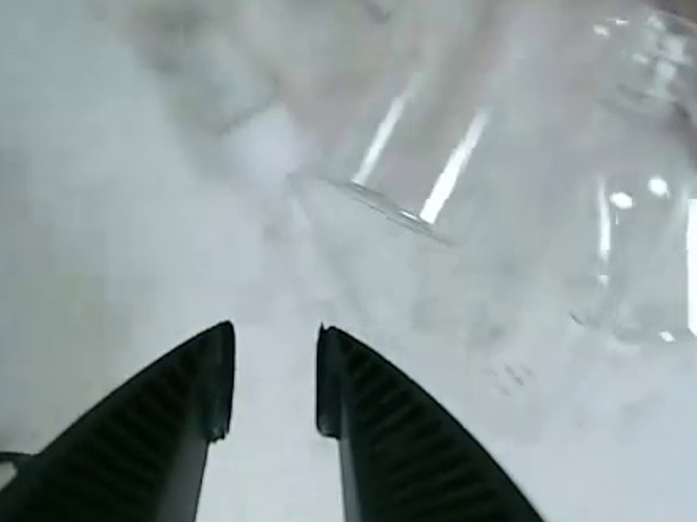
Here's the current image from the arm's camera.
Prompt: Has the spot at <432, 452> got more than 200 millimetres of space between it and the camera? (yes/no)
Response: no

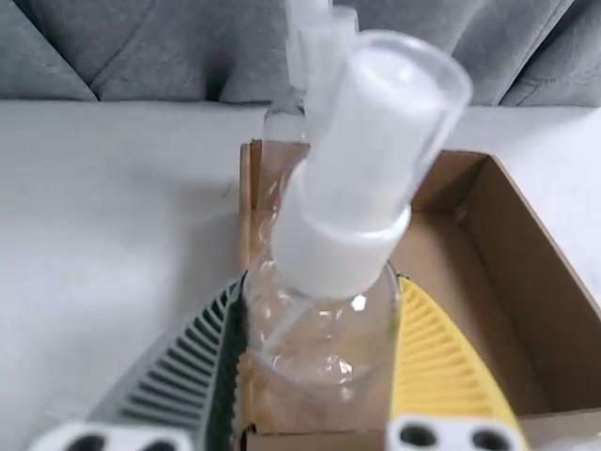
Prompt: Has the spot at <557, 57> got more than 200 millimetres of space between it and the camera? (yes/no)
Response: yes

